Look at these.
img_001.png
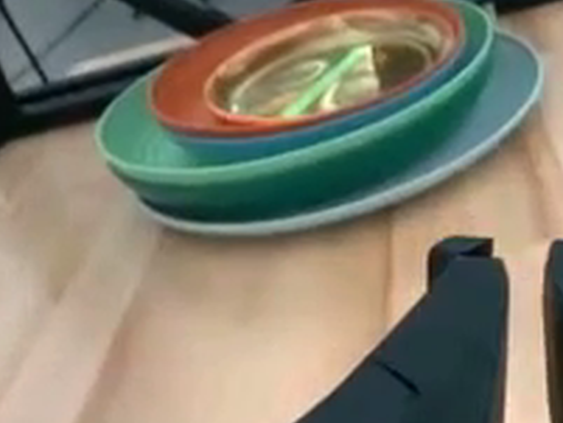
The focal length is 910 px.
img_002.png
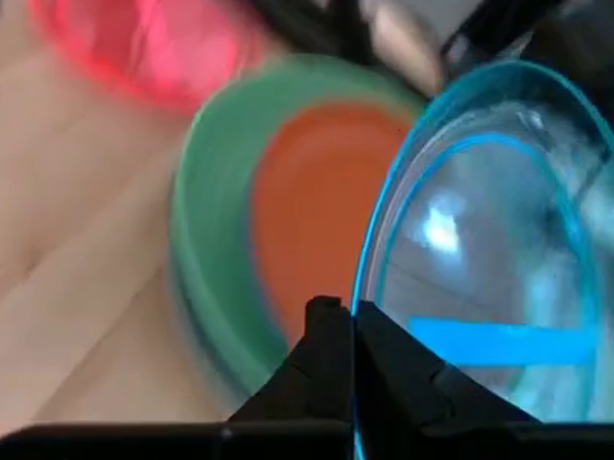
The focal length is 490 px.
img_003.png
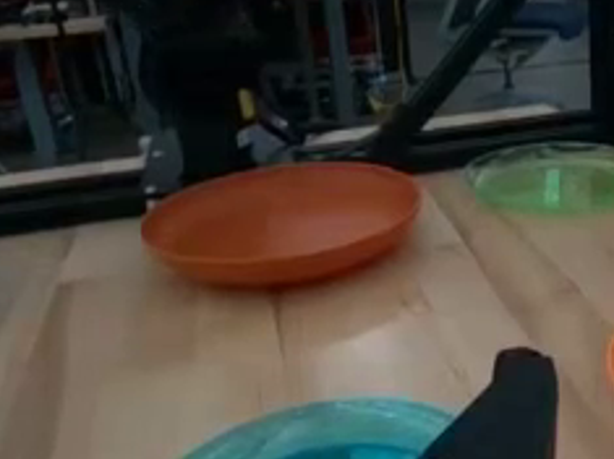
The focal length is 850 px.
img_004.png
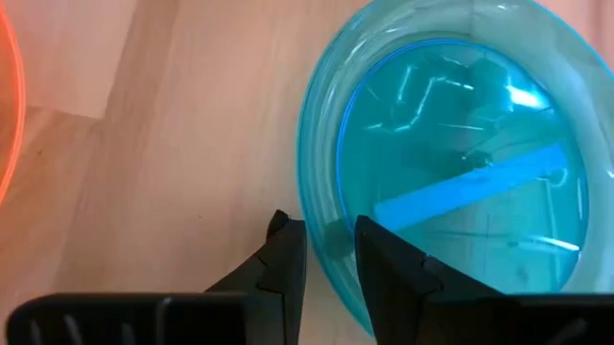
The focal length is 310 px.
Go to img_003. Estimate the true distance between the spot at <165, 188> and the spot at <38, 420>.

30.0 centimetres

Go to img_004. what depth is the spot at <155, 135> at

10.2 centimetres

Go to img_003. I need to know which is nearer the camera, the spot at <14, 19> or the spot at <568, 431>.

The spot at <568, 431>

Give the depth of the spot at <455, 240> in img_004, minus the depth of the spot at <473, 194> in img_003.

-58.5 centimetres

